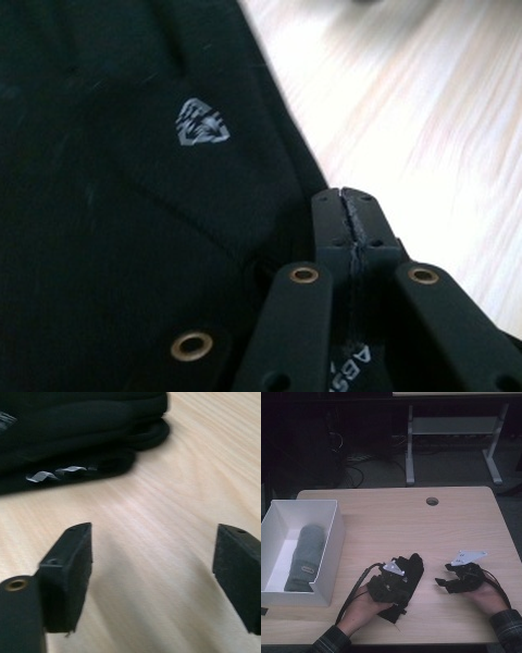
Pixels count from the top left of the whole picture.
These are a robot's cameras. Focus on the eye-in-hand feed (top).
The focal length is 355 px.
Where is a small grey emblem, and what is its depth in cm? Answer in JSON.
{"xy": [202, 123], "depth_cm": 10.7}
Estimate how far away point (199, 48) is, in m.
0.12
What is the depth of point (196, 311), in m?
0.09
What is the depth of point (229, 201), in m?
0.10
